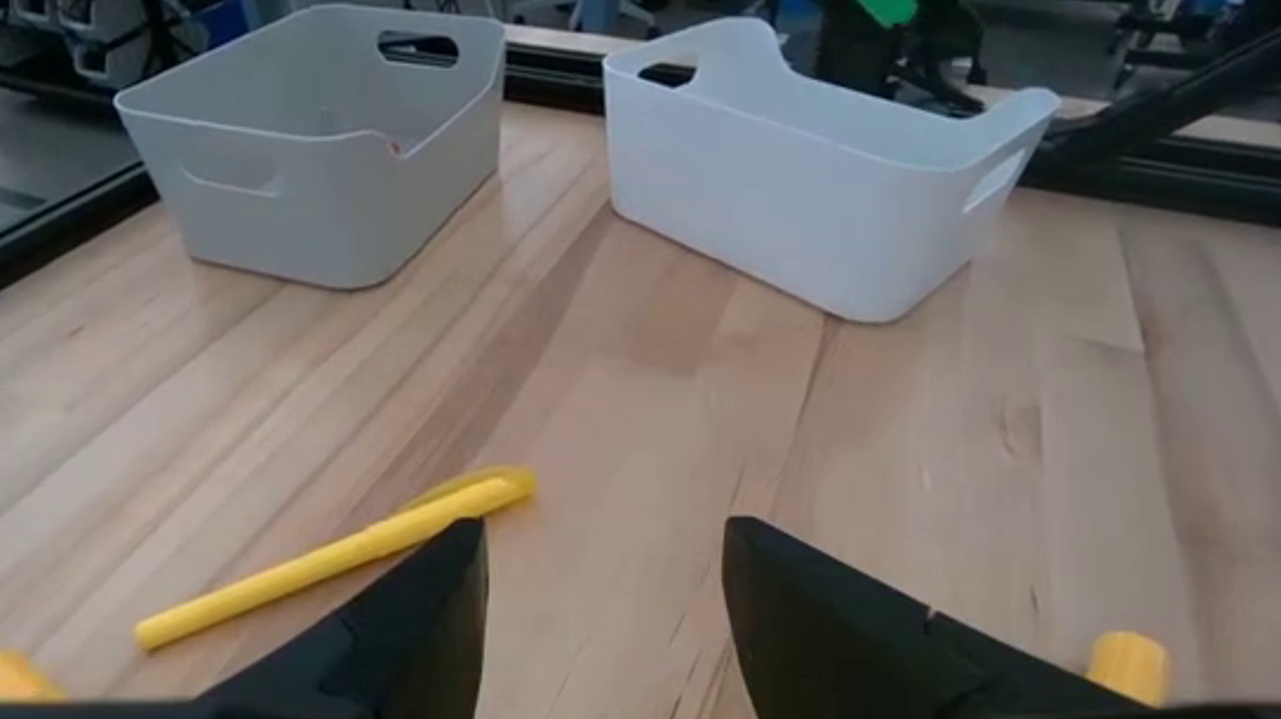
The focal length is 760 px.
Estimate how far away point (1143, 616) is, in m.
0.243
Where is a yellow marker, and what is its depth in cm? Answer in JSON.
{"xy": [466, 499], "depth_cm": 26.8}
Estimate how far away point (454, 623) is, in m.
0.083
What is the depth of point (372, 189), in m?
0.350
